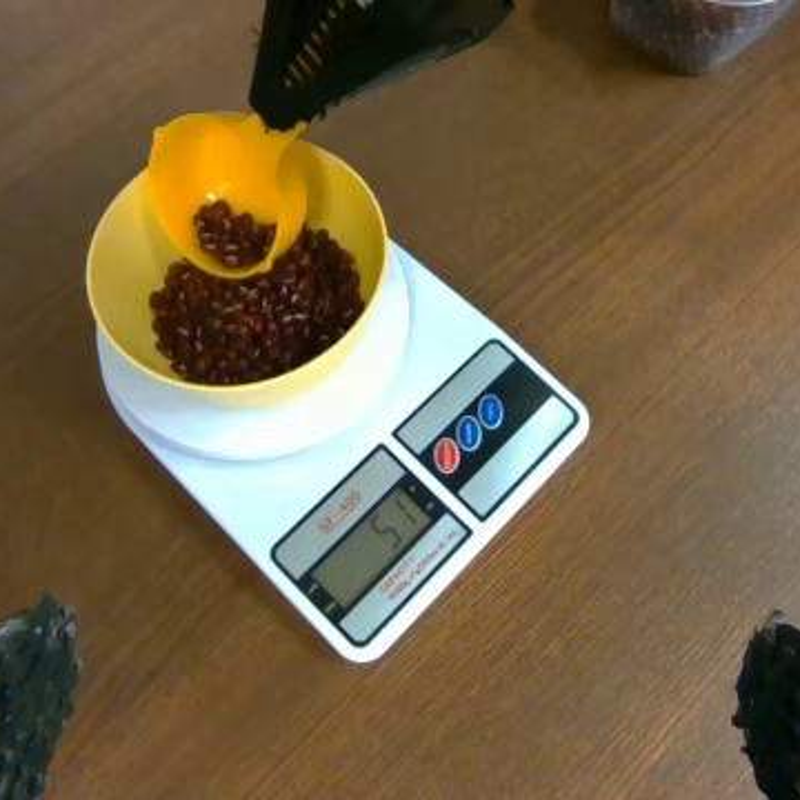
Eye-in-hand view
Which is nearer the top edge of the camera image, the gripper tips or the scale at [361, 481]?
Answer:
The scale at [361, 481]
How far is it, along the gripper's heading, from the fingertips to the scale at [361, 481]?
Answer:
0.195 meters
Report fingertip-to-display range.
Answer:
0.215 meters
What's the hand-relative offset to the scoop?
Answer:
Left 0.081 meters, up 0.034 meters, forward 0.235 meters
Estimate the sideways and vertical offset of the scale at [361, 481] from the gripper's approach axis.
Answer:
Left 0.025 meters, down 0.096 meters
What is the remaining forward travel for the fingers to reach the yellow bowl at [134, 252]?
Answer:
0.235 meters
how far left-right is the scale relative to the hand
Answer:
Left 0.025 meters
